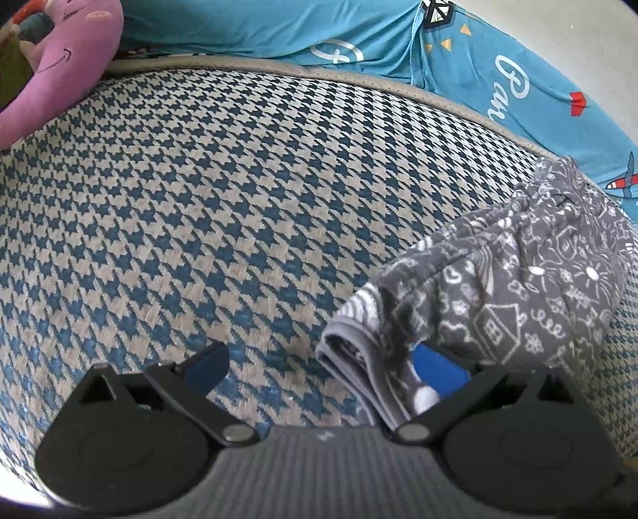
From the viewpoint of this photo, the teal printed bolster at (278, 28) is 31 centimetres away.
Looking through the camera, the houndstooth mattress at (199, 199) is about 22 centimetres away.
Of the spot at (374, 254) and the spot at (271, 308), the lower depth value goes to the spot at (271, 308).
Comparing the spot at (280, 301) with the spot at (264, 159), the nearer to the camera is the spot at (280, 301).
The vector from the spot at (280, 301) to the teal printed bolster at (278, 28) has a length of 39 centimetres.
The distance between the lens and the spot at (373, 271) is 22 centimetres.
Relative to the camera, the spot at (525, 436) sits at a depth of 5 centimetres.
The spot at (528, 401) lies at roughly 6 centimetres from the camera.
